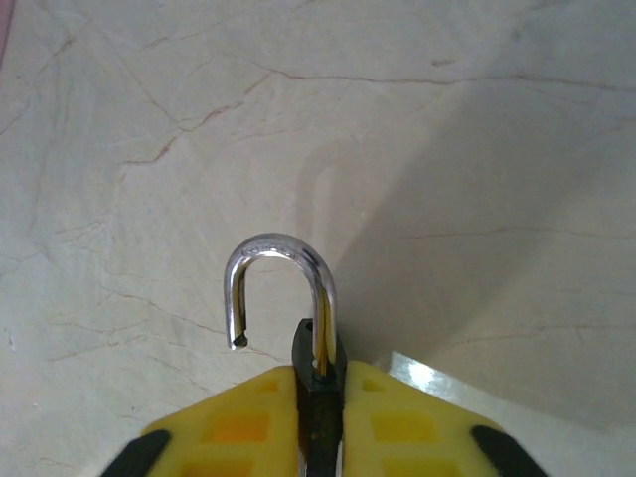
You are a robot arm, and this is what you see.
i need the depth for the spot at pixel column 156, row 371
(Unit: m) 0.152 m
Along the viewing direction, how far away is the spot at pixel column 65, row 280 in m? 0.167 m
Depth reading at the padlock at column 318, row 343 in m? 0.081 m
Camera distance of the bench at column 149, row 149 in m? 0.127 m
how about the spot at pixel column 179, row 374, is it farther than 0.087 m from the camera yes
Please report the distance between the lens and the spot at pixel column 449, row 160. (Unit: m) 0.086 m
